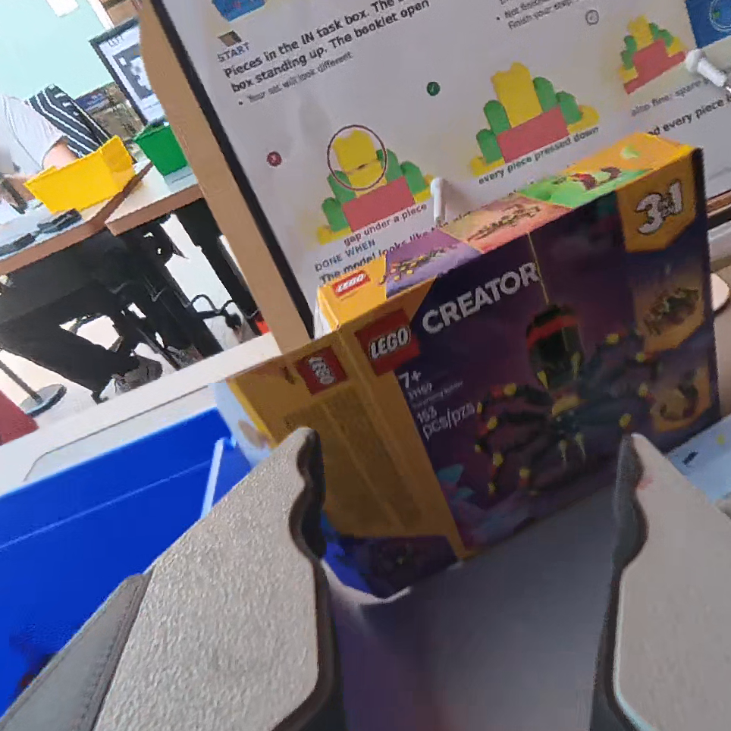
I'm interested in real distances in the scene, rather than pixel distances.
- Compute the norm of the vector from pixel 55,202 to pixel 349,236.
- Roughly 178.9 cm.
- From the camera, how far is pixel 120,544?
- Estimated at 34.4 cm.
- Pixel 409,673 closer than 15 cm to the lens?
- No
